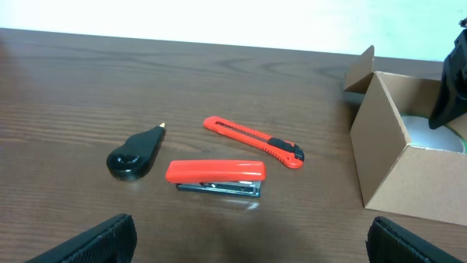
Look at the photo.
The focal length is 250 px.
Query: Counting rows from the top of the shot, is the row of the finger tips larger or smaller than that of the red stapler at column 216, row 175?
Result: Larger
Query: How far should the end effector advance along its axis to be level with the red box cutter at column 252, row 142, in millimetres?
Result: 225 mm
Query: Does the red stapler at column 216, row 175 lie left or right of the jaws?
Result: Left
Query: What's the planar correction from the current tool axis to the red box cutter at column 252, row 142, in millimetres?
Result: Right: 3 mm; down: 75 mm
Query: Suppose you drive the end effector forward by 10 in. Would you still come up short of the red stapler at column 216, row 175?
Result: No
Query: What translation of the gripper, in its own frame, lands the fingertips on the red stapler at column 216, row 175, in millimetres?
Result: Left: 34 mm; down: 72 mm; forward: 143 mm
